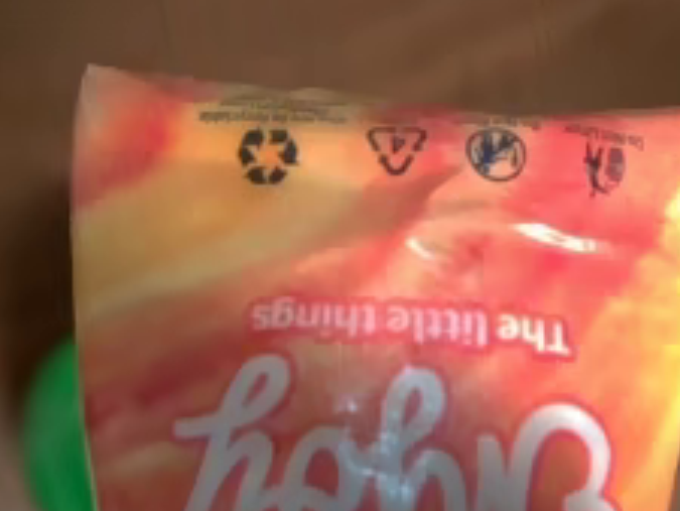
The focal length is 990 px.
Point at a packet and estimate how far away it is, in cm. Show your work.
Location: (388, 282)
Edge pixels: (86, 407), (677, 449)
Size in pixels = √((677 - 86)² + (449 - 407)²) = 592 px
Physical size ≈ 4.3 cm
Distance from the camera = focal length · physical size / size in pixels = 990 · 4.3 / 592 = 7.2 cm
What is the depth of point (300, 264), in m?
0.071
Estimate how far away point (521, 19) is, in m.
0.387
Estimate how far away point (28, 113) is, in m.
0.326
